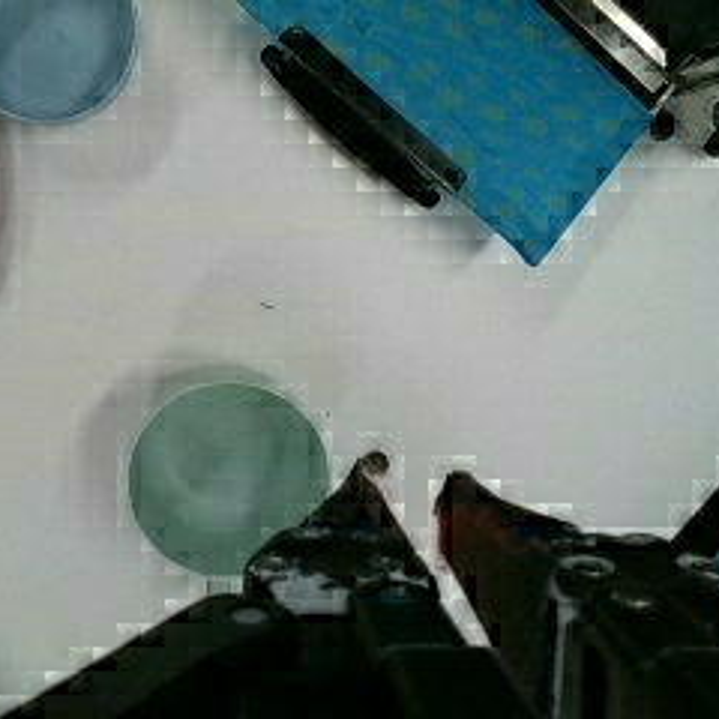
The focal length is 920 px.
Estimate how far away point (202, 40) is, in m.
0.45
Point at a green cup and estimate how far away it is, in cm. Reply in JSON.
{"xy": [226, 471], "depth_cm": 45.2}
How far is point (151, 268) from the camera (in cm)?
44.5
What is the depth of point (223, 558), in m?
0.45
